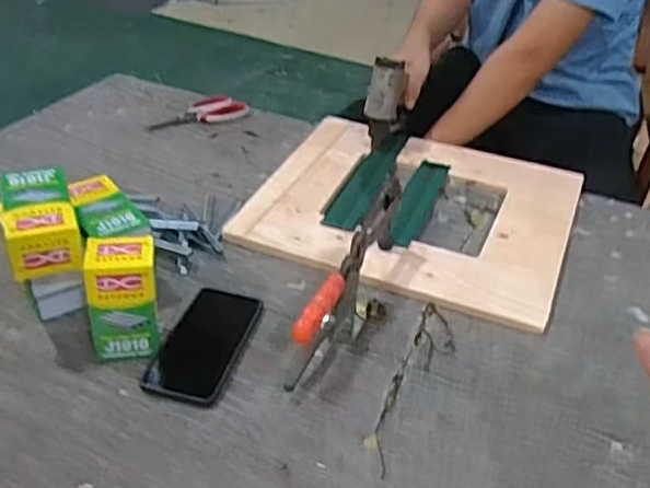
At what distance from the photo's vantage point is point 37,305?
71.1 centimetres

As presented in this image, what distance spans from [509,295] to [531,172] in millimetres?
323

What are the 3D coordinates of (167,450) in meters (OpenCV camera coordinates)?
(-0.140, 0.184, 0.594)

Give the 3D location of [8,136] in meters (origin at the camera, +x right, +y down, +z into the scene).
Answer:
(-0.496, -0.169, 1.041)

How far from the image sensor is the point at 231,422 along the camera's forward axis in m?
0.625

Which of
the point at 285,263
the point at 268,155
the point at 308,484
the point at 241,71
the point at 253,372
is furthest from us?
the point at 241,71

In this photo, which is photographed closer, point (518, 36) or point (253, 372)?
point (253, 372)

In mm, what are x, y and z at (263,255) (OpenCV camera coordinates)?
(-79, 15, 845)

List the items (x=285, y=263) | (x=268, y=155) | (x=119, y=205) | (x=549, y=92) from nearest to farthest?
(x=119, y=205)
(x=285, y=263)
(x=268, y=155)
(x=549, y=92)

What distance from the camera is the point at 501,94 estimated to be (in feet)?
3.601

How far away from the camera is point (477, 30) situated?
4.153ft

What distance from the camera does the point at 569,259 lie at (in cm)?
88.0

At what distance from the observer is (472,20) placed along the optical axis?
126.5 centimetres

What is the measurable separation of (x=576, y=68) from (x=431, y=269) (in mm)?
618

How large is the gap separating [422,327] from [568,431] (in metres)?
0.184

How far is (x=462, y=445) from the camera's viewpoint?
62.5cm

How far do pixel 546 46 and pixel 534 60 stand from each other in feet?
0.090

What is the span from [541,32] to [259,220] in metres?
0.550

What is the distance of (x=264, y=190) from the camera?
0.938 meters

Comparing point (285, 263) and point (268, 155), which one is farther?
point (268, 155)

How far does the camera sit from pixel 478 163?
1.064m

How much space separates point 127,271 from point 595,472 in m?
0.472
